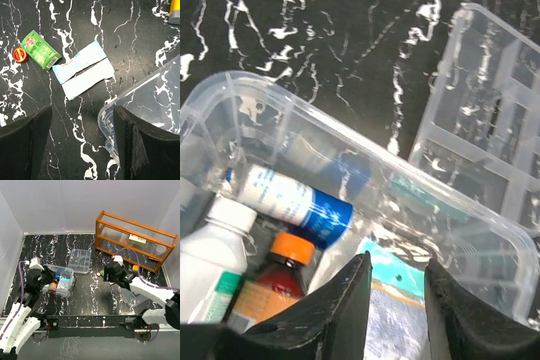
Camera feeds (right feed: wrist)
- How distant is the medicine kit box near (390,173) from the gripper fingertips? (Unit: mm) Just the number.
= 73
